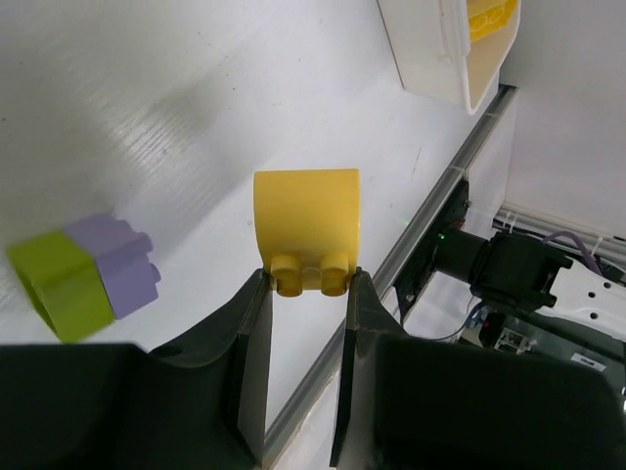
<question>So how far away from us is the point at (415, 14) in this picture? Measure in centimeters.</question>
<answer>It's 24.7 cm away.</answer>
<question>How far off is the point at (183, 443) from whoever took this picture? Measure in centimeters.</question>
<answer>About 6.0 cm.</answer>
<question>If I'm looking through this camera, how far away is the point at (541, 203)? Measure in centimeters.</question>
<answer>I'd say 74.2 cm.</answer>
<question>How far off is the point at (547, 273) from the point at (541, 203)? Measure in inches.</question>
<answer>I'd say 15.1 in.</answer>
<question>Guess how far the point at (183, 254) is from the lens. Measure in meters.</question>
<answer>It's 0.206 m away.</answer>
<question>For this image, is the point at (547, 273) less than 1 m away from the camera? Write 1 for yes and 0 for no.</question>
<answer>1</answer>
